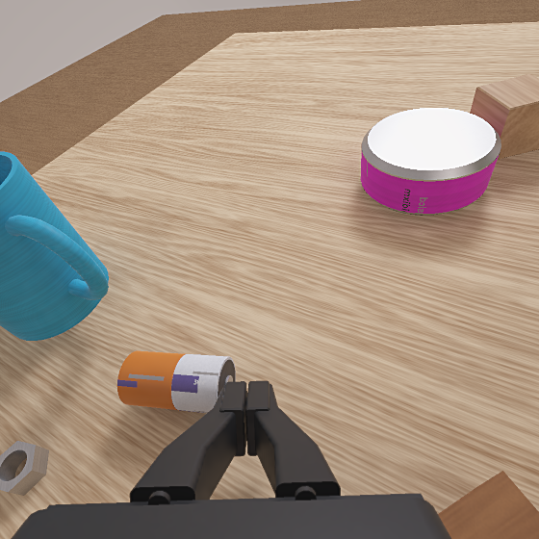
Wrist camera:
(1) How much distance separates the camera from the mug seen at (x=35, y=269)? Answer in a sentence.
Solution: It's 18.7 cm away.
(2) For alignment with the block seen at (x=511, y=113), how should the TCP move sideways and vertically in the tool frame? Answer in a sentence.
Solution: It needs 16.8 cm right and 14.2 cm up.
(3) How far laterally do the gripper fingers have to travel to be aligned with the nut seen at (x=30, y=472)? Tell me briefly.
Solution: Maybe 9.9 cm left.
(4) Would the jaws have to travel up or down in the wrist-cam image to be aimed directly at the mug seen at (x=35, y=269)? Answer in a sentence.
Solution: Nudge it up.
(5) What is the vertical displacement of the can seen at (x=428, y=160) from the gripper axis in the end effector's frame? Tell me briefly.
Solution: Around 10.9 cm up, I think.
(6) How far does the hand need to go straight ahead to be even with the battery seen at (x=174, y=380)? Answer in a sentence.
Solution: The battery seen at (x=174, y=380) is 1.3 cm ahead.
